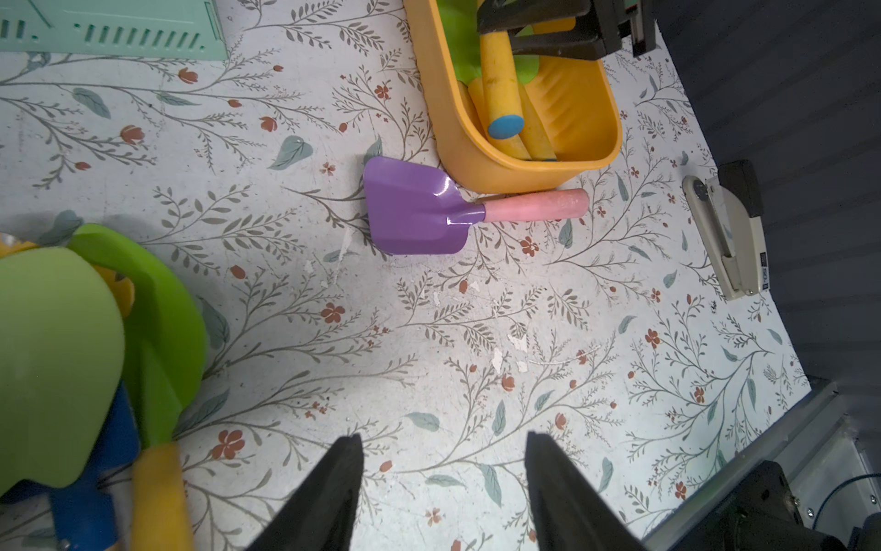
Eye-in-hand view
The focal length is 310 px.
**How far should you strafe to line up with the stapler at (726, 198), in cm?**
Close to 33.5 centimeters right.

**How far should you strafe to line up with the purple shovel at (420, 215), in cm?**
Close to 1.5 centimeters left.

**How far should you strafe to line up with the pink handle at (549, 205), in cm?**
Close to 9.5 centimeters right.

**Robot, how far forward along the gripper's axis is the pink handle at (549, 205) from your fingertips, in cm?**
20.1 centimeters.

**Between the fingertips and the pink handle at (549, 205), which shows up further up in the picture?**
The pink handle at (549, 205) is further up in the picture.

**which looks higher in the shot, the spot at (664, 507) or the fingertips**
In the shot, the fingertips appear higher than the spot at (664, 507).

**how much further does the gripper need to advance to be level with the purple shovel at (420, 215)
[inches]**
Looks like 6.9 inches.

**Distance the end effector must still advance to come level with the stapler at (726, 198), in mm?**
About 296 millimeters, forward only.

